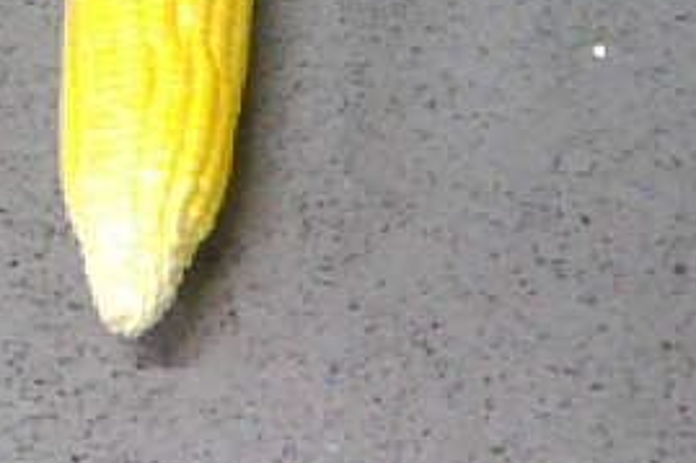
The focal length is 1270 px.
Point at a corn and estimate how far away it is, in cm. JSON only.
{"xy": [156, 19], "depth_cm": 31.7}
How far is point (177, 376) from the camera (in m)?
0.31
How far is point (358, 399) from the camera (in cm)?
30.4
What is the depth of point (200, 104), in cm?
31.0
